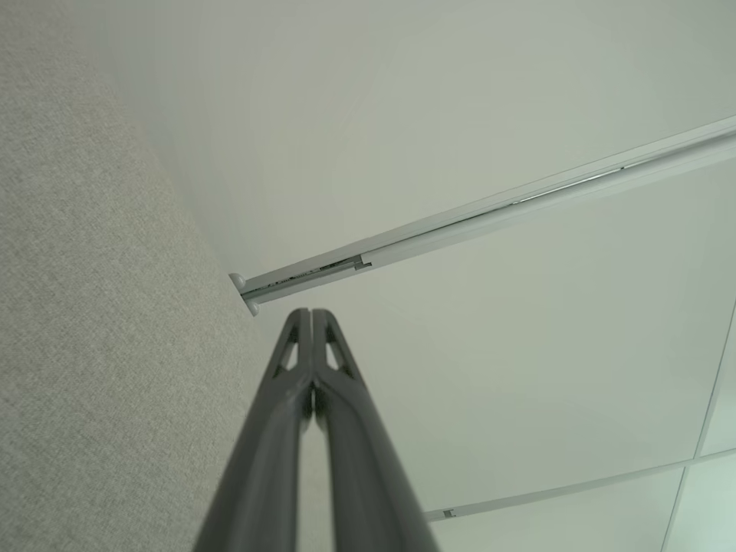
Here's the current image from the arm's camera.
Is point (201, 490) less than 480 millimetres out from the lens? yes
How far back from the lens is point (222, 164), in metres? 0.648
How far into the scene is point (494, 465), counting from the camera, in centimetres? 106.1
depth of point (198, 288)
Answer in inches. 11.7
